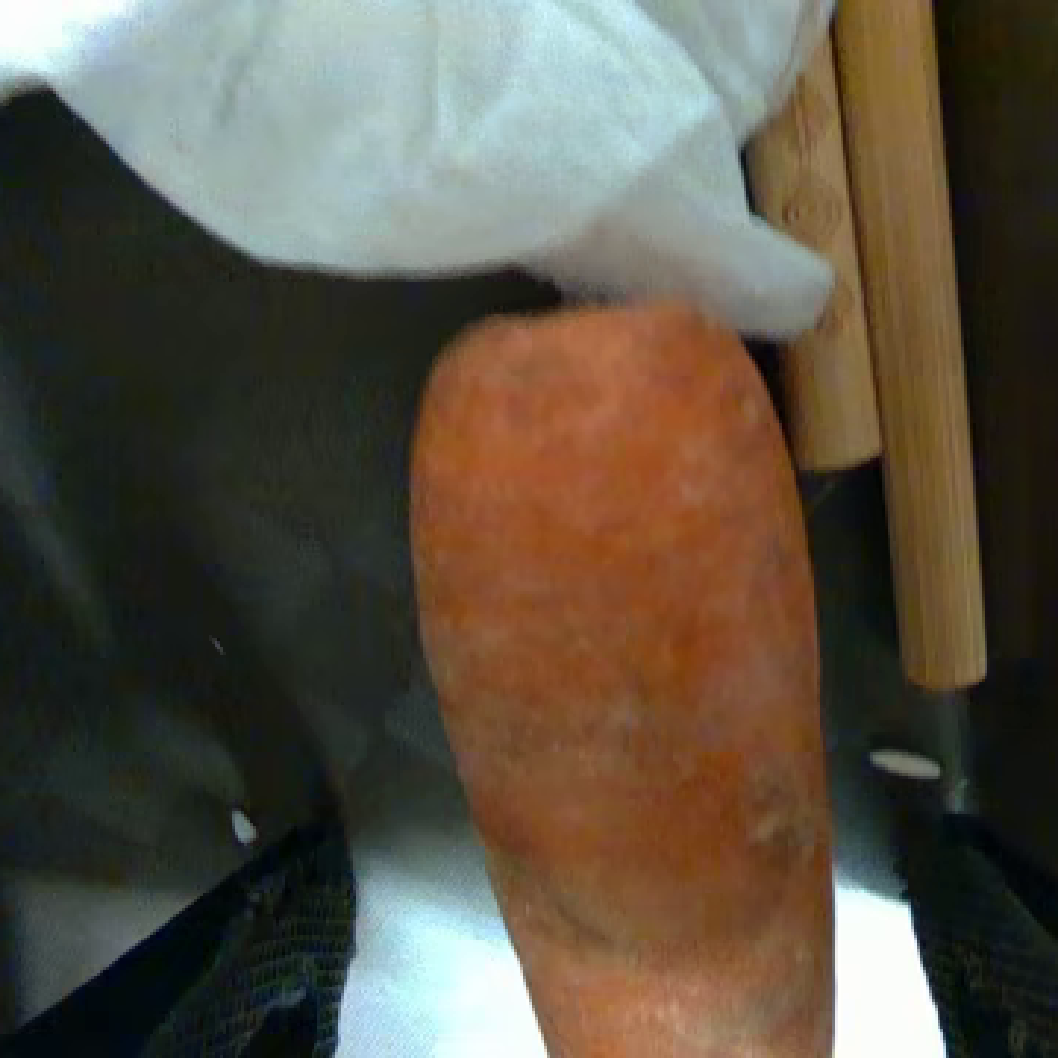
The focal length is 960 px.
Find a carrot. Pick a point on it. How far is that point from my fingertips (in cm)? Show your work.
Where the fingertips would meet: pixel (624, 868), depth ~ 9.5 cm
Carrot: pixel (615, 598), depth ~ 5.7 cm
Ahead = object depth - fingertip depth = 5.7 - 9.5 = -3.8 cm
Right of the fingertips ~ 0.0 cm
Down from the fingertips ~ -3.0 cm
Straight-line distance = sqrt(ahead**2 + right**2 + down**2) = sqrt((-3.8)**2 + 0.0**2 + (-3.0)**2) = 4.8 cm
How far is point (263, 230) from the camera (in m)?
0.067
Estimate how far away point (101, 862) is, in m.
0.093
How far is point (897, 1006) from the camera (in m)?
0.100
